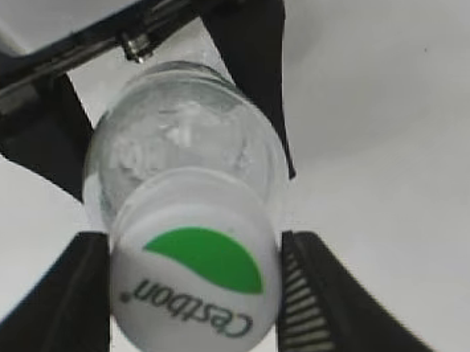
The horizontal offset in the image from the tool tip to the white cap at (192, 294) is 0.1cm left.
